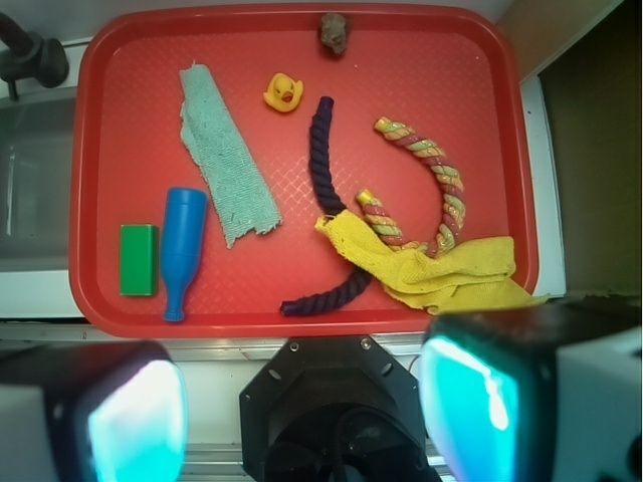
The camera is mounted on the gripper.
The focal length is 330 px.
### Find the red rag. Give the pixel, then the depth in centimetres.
not in frame

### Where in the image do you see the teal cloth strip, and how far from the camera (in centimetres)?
(222, 167), 29.1 centimetres

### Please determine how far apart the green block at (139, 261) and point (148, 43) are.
roughly 21.0 centimetres

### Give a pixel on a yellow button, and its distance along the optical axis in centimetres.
not in this picture

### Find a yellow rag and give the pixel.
(442, 271)

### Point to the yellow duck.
(284, 92)

